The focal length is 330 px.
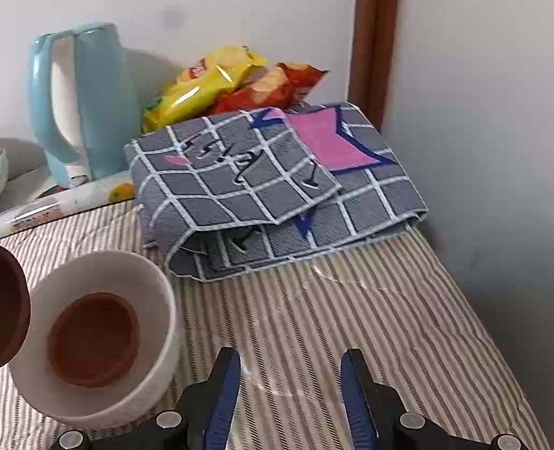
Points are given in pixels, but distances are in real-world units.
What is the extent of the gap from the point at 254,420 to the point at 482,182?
0.369 m

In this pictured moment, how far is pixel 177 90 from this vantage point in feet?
1.352

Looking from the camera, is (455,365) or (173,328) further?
(455,365)

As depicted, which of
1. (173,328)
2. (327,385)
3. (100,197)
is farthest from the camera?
(100,197)

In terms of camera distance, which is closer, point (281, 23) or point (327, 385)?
point (327, 385)

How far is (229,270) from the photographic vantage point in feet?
0.902

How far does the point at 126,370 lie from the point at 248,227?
0.162 m

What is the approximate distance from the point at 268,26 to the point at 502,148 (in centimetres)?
38.6

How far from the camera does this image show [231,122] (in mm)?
335

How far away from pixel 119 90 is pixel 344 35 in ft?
1.236

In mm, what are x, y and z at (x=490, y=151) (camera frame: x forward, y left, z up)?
(331, -252, 97)

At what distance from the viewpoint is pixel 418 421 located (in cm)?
6.7

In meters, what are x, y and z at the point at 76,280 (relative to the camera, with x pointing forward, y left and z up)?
(0.208, 0.147, -0.036)

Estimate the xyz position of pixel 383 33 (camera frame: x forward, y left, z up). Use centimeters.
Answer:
(46.1, -16.8, 32.4)

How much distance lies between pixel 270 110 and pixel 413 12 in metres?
0.296

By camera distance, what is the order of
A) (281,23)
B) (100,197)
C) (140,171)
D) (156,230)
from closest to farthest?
(156,230)
(140,171)
(100,197)
(281,23)

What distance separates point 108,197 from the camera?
345 mm

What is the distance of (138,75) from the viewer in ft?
1.494

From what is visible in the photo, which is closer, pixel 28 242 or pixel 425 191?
pixel 28 242

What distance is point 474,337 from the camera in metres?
0.226

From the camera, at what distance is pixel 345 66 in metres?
0.543

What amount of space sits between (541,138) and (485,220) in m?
0.139

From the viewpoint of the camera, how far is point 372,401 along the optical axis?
0.257 feet
